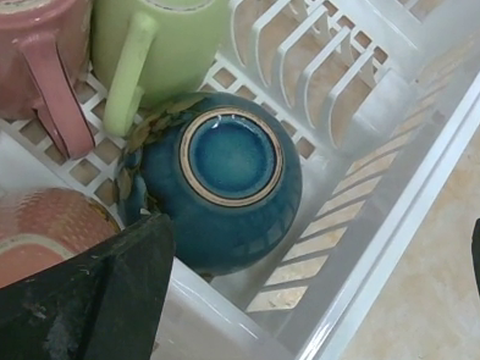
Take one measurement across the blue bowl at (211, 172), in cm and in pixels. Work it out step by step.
Real span ~ 11.0 cm
Edges: (137, 126), (287, 229)
Apparent span = sqrt((287 - 137)**2 + (229 - 126)**2) = 182 px
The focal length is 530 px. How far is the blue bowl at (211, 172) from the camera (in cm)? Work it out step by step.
Depth = focal length * real span / apparent span = 530 * 11.0 / 182 = 32.0 cm
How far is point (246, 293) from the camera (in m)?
0.360
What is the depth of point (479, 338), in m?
0.427
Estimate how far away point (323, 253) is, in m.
0.288
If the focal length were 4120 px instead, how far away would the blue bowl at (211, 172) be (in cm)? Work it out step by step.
Depth = focal length * real span / apparent span = 4120 * 11.0 / 182 = 249.0 cm
